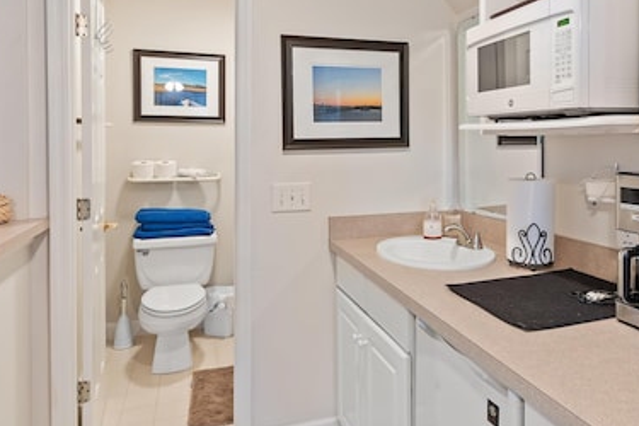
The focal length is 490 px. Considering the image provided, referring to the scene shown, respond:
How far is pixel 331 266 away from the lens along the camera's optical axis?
2.21m

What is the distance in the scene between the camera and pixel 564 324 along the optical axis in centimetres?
113

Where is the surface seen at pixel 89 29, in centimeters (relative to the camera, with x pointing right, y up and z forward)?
(-93, 76, 209)

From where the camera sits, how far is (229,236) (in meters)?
3.57

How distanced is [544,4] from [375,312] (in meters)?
1.11

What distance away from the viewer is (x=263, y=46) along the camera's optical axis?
6.61 feet

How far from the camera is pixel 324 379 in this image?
2279 millimetres

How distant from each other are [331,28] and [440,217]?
96 centimetres

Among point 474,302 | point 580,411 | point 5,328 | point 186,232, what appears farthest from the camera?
point 186,232

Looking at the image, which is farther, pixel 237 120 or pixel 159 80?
pixel 159 80

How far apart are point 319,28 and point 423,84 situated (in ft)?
1.79

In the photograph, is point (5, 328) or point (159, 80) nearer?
point (5, 328)

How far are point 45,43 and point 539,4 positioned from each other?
1.68m

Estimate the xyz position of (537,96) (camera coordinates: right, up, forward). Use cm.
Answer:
(59, 31, 124)

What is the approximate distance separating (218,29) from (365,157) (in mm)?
1782

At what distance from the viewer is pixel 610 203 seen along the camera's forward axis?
143cm

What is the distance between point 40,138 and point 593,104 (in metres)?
1.82

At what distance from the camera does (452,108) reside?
224 cm

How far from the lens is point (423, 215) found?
227 cm

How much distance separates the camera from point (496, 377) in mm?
1002

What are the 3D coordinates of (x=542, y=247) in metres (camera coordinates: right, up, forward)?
(0.75, -0.12, 1.59)

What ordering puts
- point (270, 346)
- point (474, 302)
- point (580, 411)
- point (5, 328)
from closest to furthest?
point (580, 411) < point (474, 302) < point (5, 328) < point (270, 346)

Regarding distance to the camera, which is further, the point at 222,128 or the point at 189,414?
the point at 222,128
